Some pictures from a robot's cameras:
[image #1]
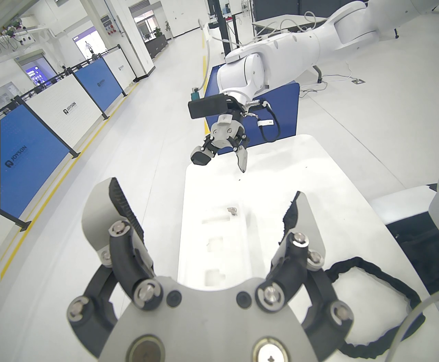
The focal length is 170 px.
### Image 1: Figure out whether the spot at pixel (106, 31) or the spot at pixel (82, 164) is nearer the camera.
The spot at pixel (82, 164).

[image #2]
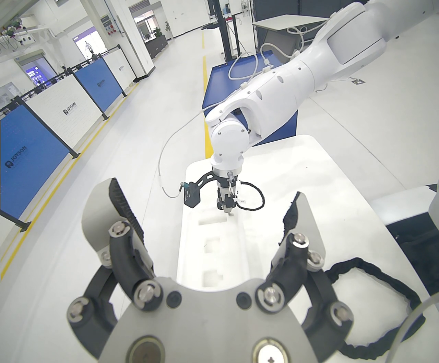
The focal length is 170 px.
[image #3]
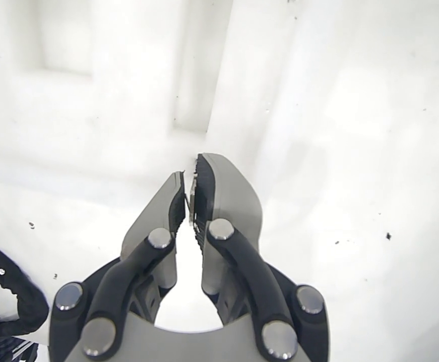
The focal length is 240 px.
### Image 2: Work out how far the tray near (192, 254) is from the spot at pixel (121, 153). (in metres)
2.46 m.

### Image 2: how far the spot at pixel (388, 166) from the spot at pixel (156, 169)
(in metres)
2.16 m.

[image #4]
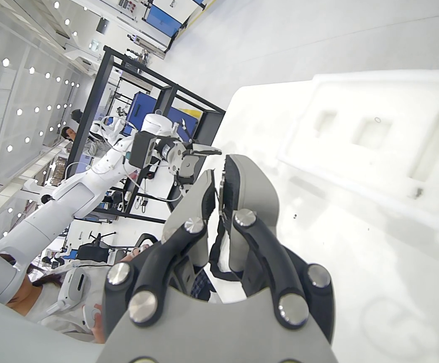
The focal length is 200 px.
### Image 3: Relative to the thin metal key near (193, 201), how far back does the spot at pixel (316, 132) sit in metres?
0.05 m.

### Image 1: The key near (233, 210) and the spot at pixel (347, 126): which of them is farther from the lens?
The spot at pixel (347, 126).

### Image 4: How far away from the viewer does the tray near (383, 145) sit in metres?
0.28 m.

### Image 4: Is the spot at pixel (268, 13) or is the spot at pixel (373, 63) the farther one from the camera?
The spot at pixel (268, 13).

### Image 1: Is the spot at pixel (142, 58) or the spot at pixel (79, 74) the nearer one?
The spot at pixel (79, 74).

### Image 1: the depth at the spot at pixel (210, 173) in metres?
0.75 m.

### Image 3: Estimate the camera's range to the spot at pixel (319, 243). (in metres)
0.23 m.

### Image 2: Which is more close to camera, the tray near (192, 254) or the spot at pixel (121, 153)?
The tray near (192, 254).

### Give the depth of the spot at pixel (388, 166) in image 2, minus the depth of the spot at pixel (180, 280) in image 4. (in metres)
1.08 m.

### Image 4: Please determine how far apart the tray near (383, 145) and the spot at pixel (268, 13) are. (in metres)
2.15 m.

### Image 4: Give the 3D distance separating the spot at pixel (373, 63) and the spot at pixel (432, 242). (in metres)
0.99 m.

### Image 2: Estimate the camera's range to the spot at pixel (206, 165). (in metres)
0.79 m.

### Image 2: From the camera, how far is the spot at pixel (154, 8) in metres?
5.30 m.

